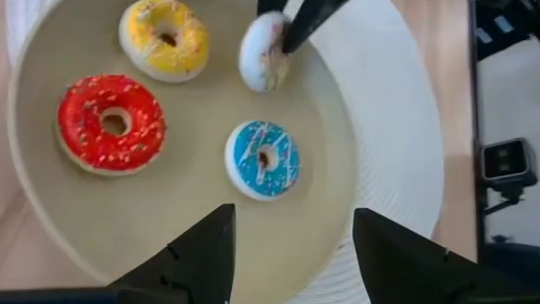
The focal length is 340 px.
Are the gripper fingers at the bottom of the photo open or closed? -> Open
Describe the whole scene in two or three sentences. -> Several small toy-like donuts with colourful tops are gathered at a round, pale plate, with a white round surface beside it. Black gripper fingers reach in from the bottom edge, and another dark gripper is at the top. Part of some dark equipment is visible at the right.
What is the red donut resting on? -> The red donut is resting on a beige plate.
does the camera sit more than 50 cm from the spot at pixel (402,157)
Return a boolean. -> False
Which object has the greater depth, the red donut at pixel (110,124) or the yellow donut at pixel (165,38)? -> That would be the yellow donut.
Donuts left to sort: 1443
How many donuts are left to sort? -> 1443 donuts
